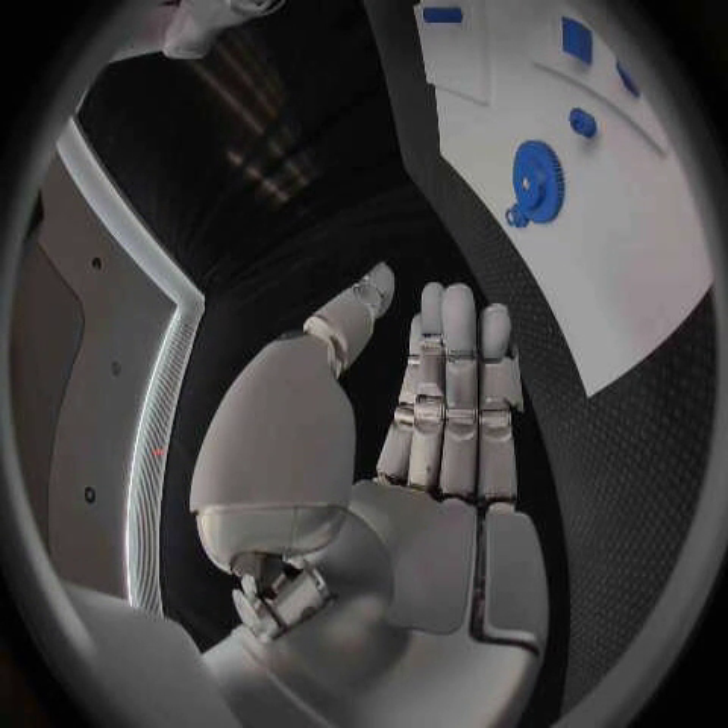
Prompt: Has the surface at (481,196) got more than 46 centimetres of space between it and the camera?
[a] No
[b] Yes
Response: a

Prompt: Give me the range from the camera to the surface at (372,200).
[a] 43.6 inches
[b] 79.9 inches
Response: a

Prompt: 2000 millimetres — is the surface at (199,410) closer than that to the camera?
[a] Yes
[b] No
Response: a

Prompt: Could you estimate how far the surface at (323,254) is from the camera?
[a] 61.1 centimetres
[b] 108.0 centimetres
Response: b

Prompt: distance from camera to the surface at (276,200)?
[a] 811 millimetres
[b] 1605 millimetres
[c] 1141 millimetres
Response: c

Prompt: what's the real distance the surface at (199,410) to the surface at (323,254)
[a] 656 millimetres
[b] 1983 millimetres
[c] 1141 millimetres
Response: c

